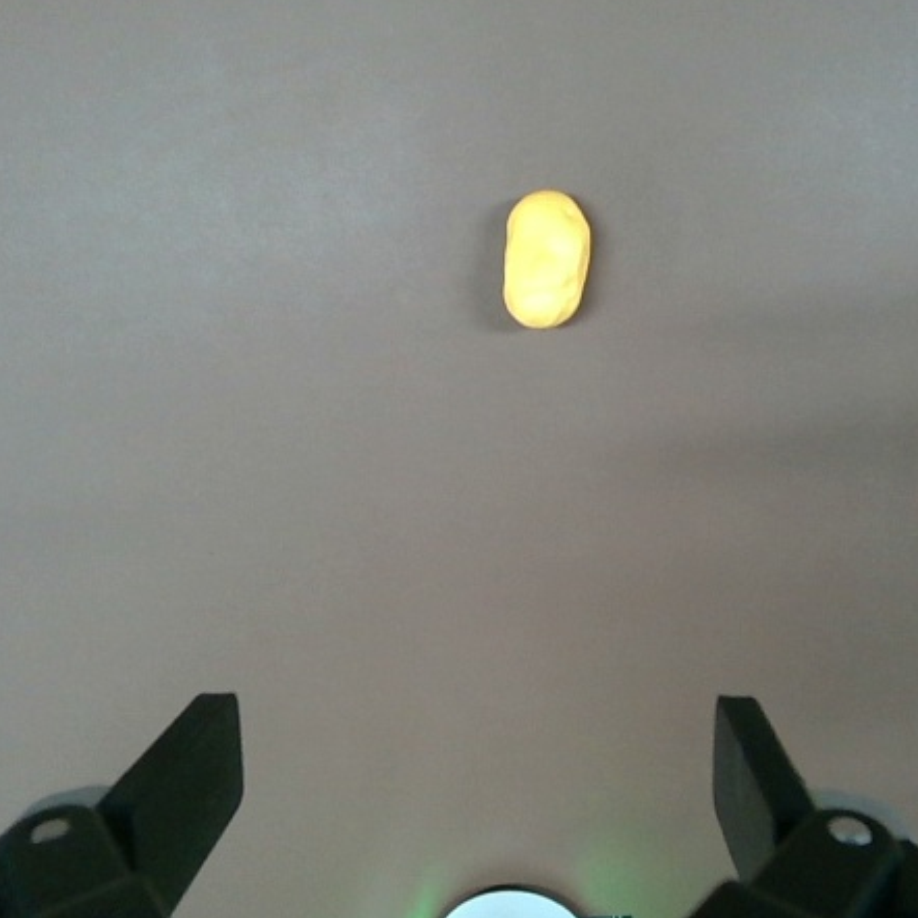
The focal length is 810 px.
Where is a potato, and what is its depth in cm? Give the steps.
Location: (547, 260)
Opposite edges: (544, 330), (551, 189)
Apparent span = √((551 − 544)² + (330 − 189)²) = 141 px
True span ≈ 9.5 cm
Depth = focal length × true span ÷ apparent span = 810 × 9.5 ÷ 141 = 54.6 cm
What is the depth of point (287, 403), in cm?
61.0
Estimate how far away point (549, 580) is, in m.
0.636
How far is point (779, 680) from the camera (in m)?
0.649
